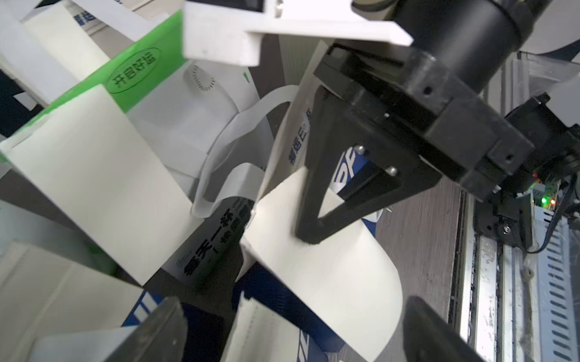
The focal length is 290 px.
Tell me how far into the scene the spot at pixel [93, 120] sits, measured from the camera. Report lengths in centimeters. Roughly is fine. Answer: Its depth is about 20 cm.
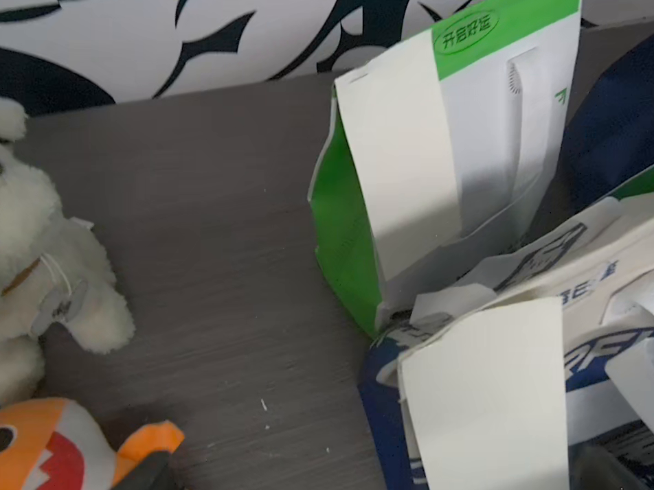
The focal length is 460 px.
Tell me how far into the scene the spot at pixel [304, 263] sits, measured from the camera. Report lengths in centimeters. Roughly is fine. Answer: Its depth is about 48 cm.
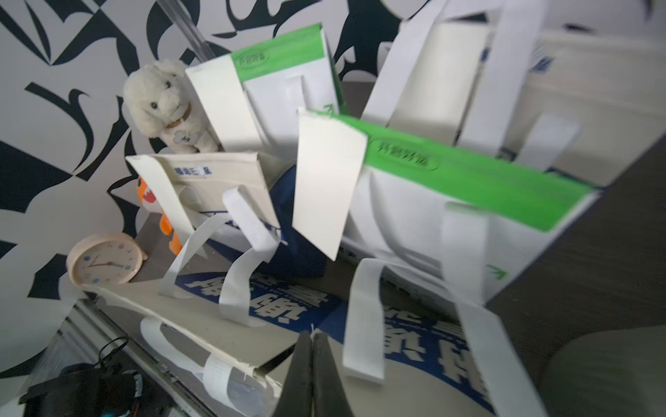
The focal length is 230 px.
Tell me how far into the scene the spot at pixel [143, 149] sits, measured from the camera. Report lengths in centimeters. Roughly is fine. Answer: Its depth is about 66 cm.
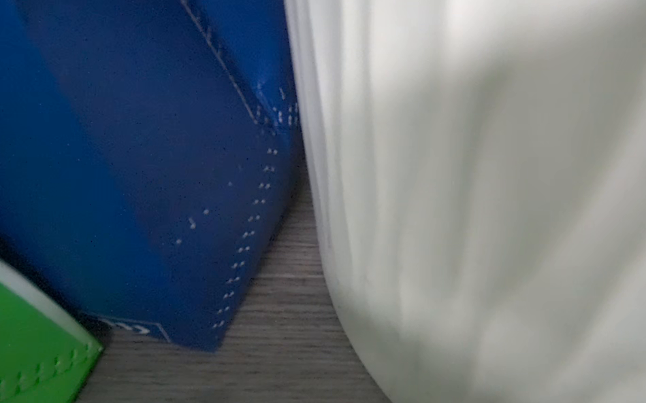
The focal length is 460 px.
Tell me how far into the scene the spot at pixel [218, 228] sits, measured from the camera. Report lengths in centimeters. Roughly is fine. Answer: Its depth is about 14 cm.
